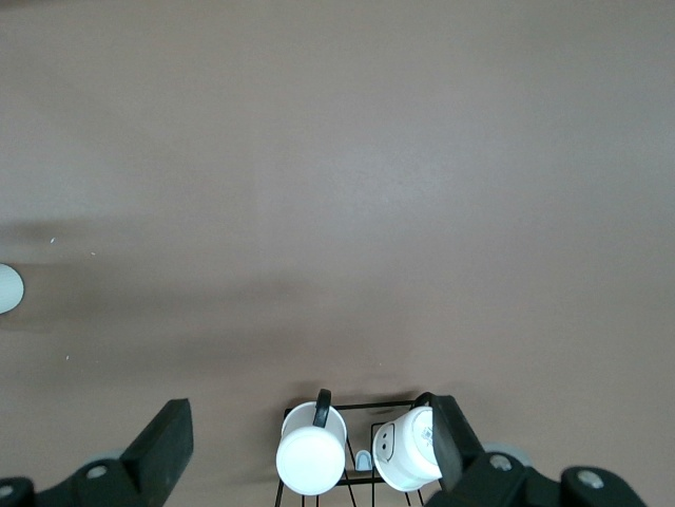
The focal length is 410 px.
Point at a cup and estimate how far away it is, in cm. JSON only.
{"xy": [310, 453], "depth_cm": 49.4}
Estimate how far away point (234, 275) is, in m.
0.639
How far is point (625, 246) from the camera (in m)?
0.650
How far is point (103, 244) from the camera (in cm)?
62.9
